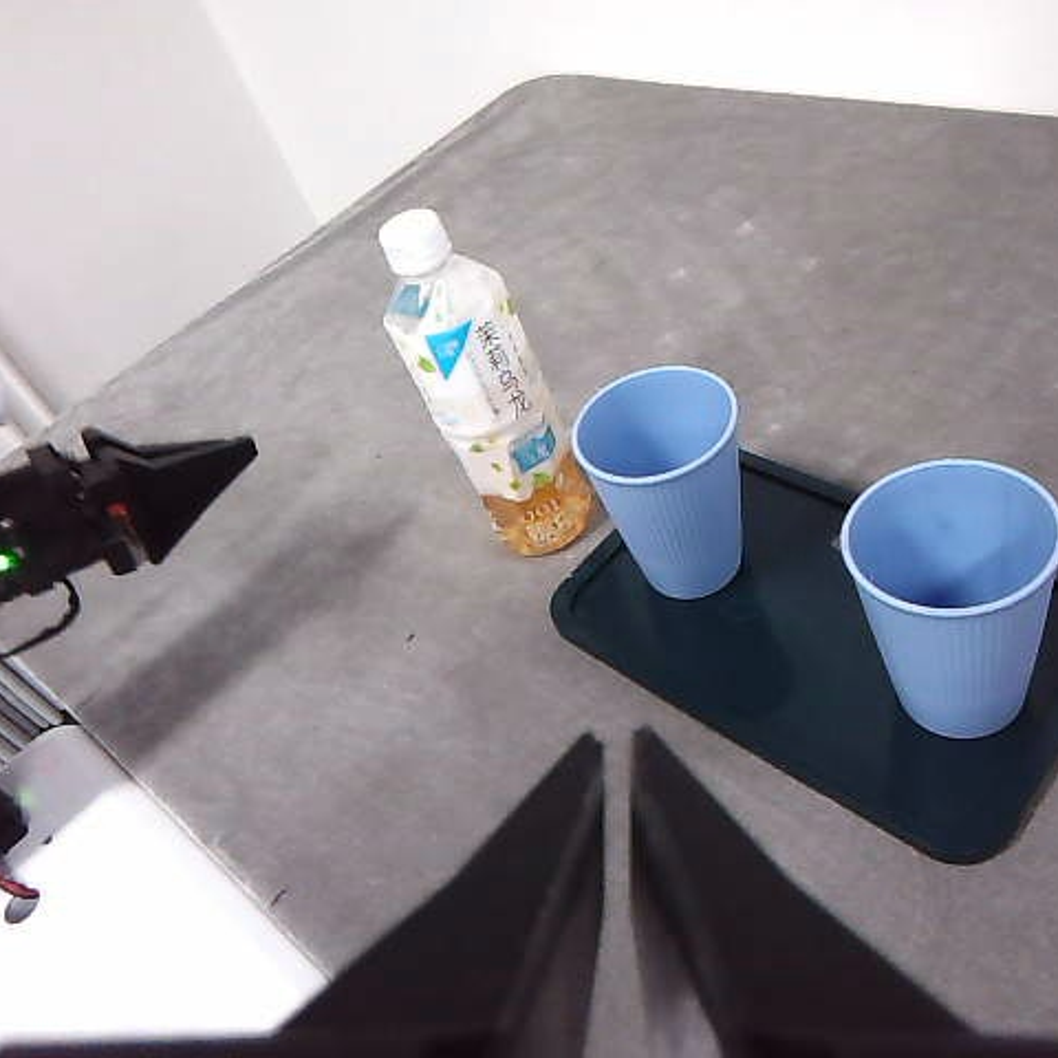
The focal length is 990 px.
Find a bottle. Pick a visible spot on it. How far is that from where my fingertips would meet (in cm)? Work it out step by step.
Where the fingertips would meet: at (620, 764), depth ≈ 12.3 cm
Bottle: at (450, 318), depth ≈ 49.0 cm
Ahead = object depth − fingertip depth = 49.0 − 12.3 = 36.7 cm
Right of the fingertips ≈ -8.1 cm
Down from the fingertips ≈ -13.2 cm
Total distance = √(ahead² + right² + down²) = √(36.7² + (-8.1)² + (-13.2)²) = 39.8 cm
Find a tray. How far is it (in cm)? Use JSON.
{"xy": [768, 660], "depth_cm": 50.2}
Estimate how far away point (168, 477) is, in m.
0.51
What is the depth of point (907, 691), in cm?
43.5
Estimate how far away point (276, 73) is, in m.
1.39
